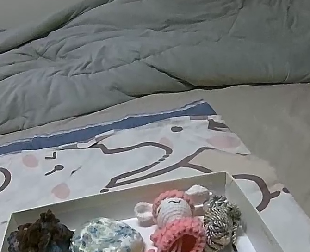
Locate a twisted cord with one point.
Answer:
(221, 224)

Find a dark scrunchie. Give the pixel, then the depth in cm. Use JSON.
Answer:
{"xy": [40, 241], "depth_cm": 36.0}

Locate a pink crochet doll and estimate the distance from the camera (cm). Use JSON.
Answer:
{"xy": [176, 227], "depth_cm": 37.5}

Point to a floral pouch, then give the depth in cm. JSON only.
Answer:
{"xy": [108, 244], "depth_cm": 39.0}

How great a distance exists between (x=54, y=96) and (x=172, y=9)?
524mm

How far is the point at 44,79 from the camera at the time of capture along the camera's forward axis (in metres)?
0.88

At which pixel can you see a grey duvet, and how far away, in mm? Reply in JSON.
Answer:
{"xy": [81, 57], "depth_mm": 937}

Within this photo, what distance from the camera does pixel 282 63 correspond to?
96.2cm

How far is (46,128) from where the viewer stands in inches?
32.29

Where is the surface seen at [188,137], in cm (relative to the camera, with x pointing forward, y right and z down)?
(66.0, 6.5, 2.3)

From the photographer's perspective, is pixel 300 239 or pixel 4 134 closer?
pixel 300 239

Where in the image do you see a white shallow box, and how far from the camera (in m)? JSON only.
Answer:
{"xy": [272, 241], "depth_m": 0.351}

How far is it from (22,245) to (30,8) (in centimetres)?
110.4

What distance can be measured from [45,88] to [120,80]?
0.20 metres

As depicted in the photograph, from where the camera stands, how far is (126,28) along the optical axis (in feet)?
3.61

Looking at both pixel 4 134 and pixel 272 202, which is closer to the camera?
pixel 272 202

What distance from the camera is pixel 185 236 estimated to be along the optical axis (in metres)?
0.38

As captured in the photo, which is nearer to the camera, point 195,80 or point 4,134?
point 4,134

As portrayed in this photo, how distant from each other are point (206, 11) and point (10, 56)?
2.154 ft

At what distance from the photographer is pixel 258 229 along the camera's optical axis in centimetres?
38.5

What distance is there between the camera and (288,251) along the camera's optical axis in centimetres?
38.0

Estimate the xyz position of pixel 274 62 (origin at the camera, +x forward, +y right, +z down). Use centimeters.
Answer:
(96.1, 33.9, -19.9)

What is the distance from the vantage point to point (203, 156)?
58.7 centimetres
